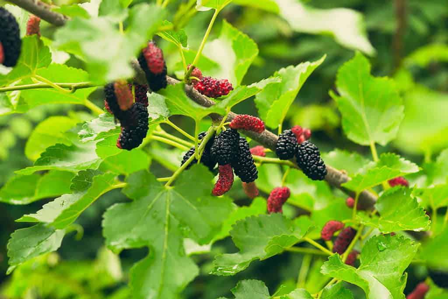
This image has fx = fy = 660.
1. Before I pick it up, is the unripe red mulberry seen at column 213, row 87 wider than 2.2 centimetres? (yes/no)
No
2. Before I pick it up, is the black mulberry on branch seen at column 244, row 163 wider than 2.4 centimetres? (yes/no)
No
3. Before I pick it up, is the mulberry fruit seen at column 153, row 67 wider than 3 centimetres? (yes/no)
No
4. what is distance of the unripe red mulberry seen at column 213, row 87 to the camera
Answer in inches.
Estimated at 13.6 inches.
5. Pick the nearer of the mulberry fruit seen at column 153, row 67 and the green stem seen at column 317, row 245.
That would be the mulberry fruit.
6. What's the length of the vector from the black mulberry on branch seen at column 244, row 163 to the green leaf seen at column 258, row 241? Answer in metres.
Close to 0.054 metres.
